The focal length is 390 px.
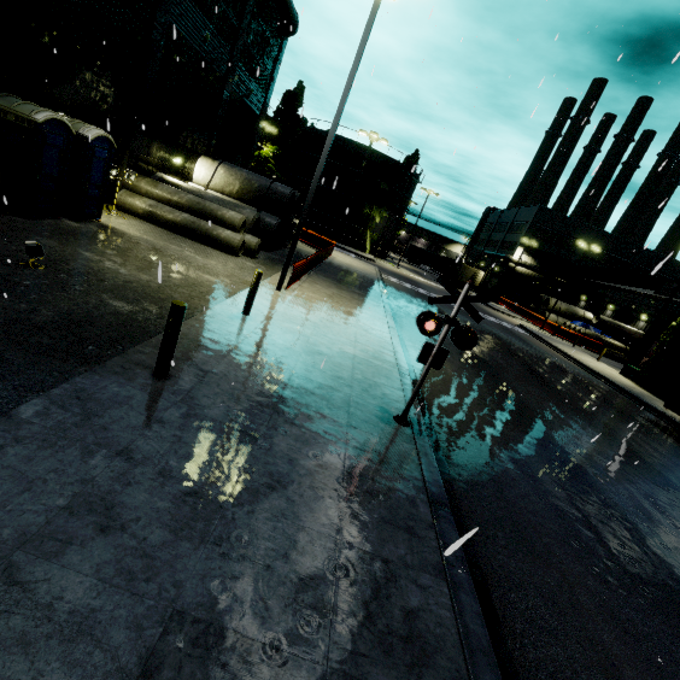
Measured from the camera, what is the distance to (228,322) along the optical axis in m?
8.84

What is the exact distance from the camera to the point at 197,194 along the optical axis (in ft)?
62.1

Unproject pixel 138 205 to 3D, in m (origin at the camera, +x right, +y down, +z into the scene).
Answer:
(-8.82, -5.85, 16.50)

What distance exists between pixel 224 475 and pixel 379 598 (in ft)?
6.65

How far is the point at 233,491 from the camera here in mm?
4187

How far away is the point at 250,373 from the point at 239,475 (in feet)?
8.87

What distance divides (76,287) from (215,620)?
7366 millimetres

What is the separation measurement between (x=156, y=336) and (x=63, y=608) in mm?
4819

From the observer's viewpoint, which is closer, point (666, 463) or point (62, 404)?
point (62, 404)

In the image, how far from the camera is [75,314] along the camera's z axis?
6752 mm

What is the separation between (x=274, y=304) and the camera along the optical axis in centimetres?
1173

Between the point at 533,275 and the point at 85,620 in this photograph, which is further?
the point at 533,275

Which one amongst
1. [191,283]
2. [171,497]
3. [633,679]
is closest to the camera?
[171,497]

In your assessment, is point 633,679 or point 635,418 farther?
point 635,418

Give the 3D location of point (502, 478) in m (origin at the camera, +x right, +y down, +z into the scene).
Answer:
(3.10, 2.65, 7.53)

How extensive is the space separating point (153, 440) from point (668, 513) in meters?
11.1

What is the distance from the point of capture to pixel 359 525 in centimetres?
447

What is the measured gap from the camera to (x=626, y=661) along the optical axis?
178 inches

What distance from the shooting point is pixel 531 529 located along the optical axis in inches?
246

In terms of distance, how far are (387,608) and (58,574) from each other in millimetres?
2759

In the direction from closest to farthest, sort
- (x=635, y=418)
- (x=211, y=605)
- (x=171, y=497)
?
(x=211, y=605), (x=171, y=497), (x=635, y=418)

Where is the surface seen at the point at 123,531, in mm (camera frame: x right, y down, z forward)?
(-1876, 1653, 3281)

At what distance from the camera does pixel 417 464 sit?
623cm
